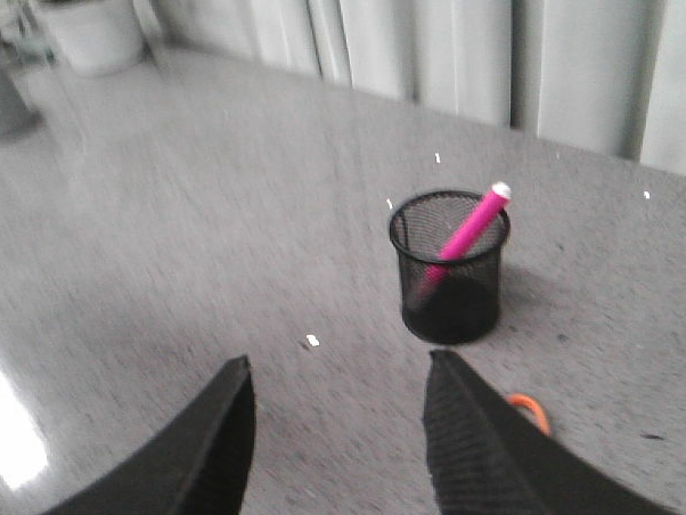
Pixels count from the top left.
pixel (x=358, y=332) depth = 46.8 centimeters
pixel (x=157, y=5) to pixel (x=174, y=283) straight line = 76.8 centimeters
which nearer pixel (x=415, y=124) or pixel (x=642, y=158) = pixel (x=642, y=158)
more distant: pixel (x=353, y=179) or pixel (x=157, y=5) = pixel (x=157, y=5)
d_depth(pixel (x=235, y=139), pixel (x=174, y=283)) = 20.5 centimeters
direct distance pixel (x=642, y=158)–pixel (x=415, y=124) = 26.1 centimeters
